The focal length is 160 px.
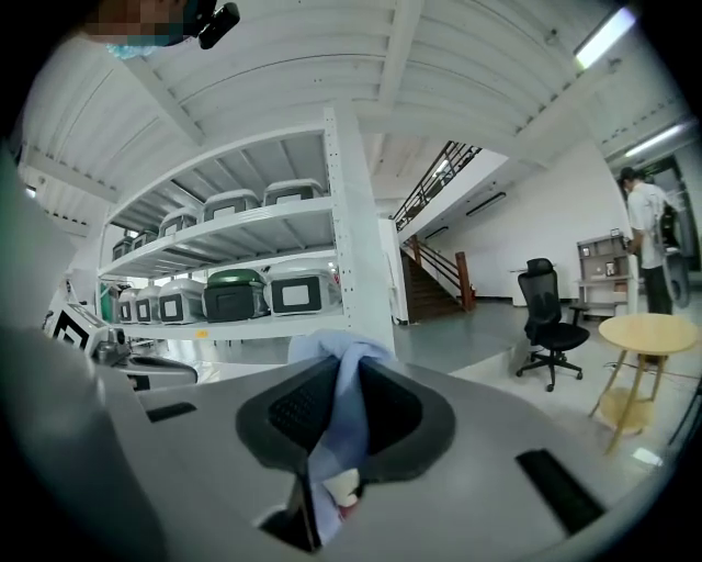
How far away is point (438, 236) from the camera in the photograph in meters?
5.465

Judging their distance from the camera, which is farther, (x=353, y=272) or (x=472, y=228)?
(x=472, y=228)

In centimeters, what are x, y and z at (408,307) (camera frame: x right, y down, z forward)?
(107.2, 55.5, 309.4)

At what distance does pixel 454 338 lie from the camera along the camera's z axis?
1.883m

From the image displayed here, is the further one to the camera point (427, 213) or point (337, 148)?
point (427, 213)

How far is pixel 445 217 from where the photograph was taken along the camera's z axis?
4337 millimetres

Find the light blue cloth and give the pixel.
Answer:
(341,423)

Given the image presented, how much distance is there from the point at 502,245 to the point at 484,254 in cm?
62.4

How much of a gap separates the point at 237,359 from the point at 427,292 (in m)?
4.069

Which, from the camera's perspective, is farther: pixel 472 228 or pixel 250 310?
pixel 472 228

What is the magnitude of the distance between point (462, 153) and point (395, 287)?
3.384 metres

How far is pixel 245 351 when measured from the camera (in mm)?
2432

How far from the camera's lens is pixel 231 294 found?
662 millimetres

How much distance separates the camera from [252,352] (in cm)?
238.7

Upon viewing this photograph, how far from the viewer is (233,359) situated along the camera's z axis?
6.819 ft

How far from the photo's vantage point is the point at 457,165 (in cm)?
295.2

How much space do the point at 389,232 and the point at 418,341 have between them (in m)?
2.174

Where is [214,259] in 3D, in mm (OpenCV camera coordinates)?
(-1019, -144, 1008)
